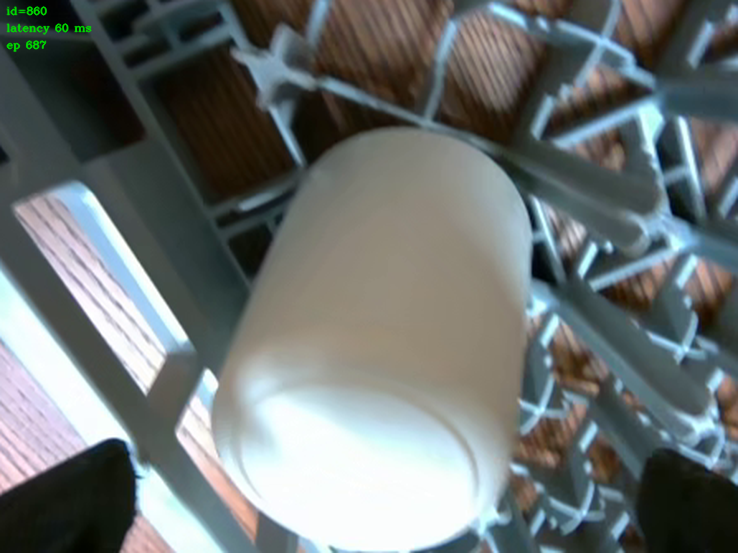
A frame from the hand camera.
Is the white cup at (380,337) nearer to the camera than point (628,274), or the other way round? the white cup at (380,337)
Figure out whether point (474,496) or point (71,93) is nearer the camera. point (474,496)
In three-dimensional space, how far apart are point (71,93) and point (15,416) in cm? roughly 13.7cm
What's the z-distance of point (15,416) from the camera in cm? roughly 21.4cm
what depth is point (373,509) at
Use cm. roughly 9.7cm
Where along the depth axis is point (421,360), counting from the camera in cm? roughly 8.9cm
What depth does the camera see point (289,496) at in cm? roughly 9.9cm
